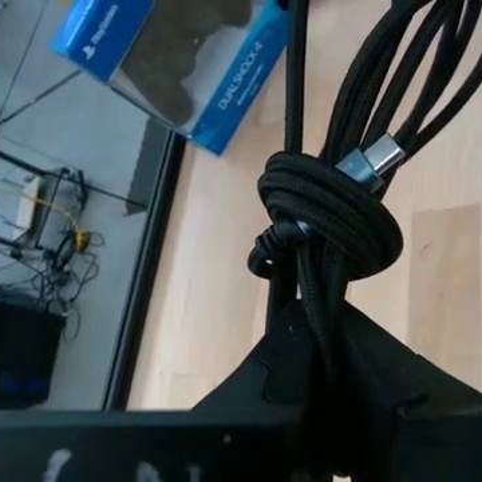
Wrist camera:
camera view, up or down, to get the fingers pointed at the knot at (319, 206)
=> It has to go up to point at the knot at (319, 206).
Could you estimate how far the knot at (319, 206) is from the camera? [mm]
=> Roughly 98 mm from the viewpoint.
